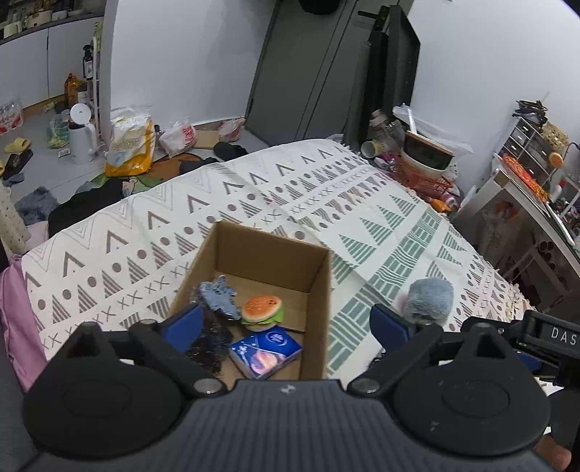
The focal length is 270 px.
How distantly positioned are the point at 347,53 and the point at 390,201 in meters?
0.91

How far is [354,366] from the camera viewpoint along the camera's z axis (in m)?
0.33

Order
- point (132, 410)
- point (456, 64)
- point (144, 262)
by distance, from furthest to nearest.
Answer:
point (456, 64)
point (144, 262)
point (132, 410)

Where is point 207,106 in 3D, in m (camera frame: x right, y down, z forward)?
(-0.461, -0.785, 1.372)

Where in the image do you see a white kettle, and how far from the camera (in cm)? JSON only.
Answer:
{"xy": [81, 134], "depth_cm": 94.0}

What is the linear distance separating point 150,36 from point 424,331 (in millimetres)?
1379

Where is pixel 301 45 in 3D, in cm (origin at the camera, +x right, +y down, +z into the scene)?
(7.6, -106.6, 117.9)

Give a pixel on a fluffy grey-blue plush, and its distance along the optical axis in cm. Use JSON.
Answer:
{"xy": [429, 299], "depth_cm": 34.2}

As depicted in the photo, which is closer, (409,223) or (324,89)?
(409,223)

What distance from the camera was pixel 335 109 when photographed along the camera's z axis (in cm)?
123.9

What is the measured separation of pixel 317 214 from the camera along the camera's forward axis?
53.7 cm

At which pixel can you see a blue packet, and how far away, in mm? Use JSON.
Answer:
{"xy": [266, 350], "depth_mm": 287}

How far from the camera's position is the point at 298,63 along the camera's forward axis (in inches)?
49.20

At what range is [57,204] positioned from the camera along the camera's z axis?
2.767ft

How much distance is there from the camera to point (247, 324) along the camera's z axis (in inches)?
11.84

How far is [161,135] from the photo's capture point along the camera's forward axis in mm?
1222

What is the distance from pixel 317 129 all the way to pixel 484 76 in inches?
35.89

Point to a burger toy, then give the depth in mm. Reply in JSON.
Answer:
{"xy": [261, 308], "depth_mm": 308}

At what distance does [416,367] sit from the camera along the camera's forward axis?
6.9 centimetres

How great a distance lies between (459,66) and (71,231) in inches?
51.82

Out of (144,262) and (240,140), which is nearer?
(144,262)

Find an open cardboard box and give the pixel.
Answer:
(319, 276)
